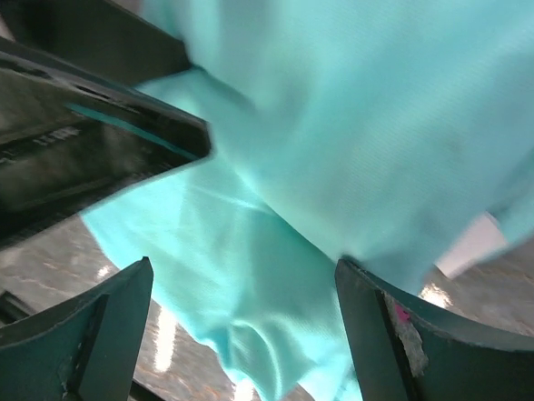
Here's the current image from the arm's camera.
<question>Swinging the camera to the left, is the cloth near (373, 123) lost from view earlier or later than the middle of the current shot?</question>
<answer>Earlier</answer>
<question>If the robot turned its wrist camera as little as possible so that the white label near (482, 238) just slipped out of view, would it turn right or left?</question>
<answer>Left</answer>
